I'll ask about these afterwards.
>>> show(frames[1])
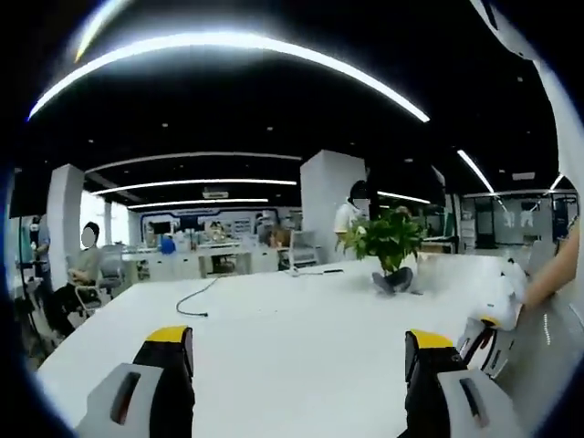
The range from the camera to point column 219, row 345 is 368 millimetres.
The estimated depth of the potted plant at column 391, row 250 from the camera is 714 millimetres.
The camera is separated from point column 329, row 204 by 3178 millimetres.
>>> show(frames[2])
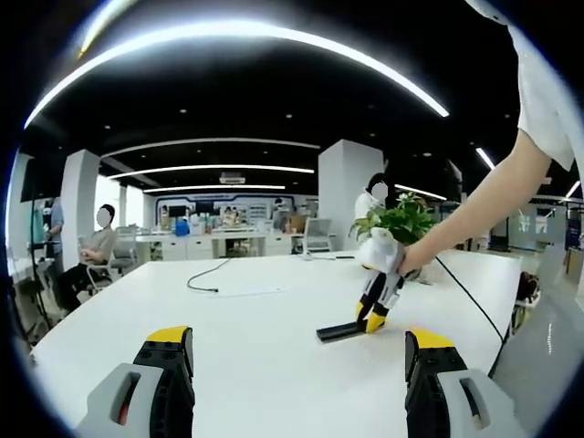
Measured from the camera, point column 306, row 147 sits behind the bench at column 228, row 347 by 3519 millimetres.
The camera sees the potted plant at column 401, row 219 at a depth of 704 millimetres.
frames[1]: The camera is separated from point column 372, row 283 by 812 millimetres.
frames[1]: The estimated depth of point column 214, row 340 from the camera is 390 millimetres.
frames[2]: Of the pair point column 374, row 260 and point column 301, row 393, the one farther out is point column 374, row 260.
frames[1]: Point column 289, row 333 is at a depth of 439 millimetres.
